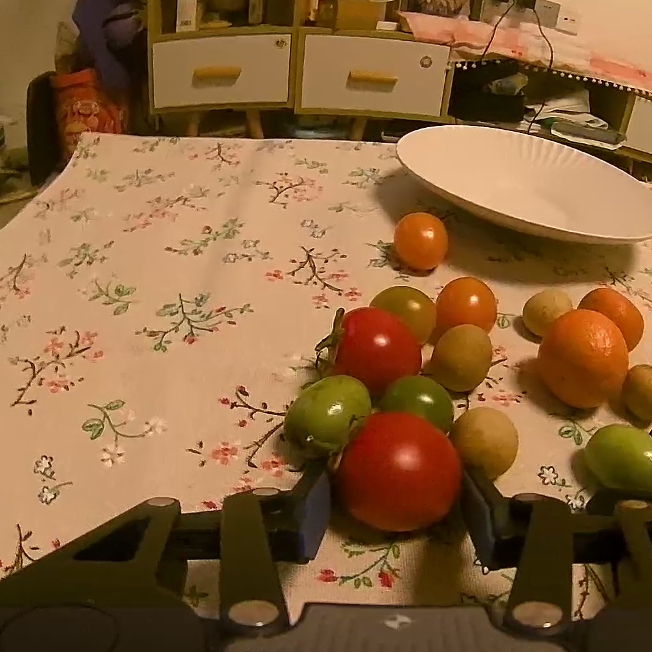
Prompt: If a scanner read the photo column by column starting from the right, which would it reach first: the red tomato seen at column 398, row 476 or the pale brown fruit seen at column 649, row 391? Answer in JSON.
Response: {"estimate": "the pale brown fruit"}

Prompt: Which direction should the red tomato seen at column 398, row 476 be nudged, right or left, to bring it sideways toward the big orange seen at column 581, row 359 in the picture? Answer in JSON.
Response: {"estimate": "right"}

